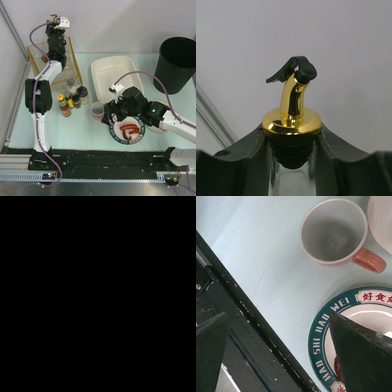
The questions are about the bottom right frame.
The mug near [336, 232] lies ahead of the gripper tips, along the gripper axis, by eighteen centimetres.
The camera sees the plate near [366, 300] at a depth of twenty-eight centimetres.
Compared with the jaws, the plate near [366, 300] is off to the right.
